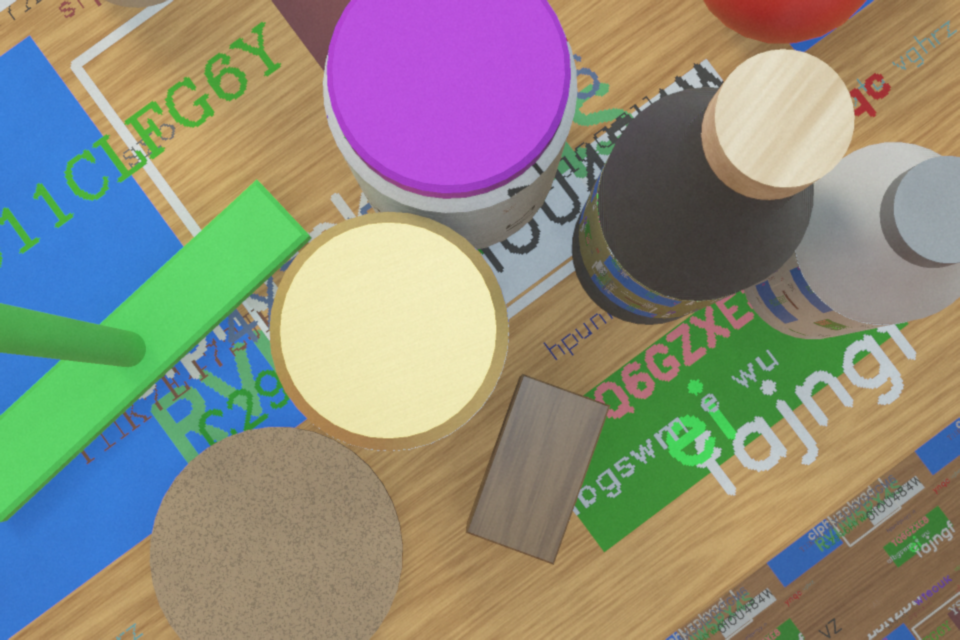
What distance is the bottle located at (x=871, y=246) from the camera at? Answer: 38.3 cm
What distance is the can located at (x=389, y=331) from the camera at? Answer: 39.9 cm
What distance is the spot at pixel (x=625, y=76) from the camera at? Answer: 51.6 cm
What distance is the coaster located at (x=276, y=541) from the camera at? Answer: 50.0 cm
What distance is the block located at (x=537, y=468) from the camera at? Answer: 46.2 cm
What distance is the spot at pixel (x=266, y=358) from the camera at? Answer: 50.8 cm
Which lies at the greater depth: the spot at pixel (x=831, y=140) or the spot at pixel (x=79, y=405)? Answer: the spot at pixel (x=79, y=405)
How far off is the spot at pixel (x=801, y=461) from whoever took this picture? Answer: 50.6 cm
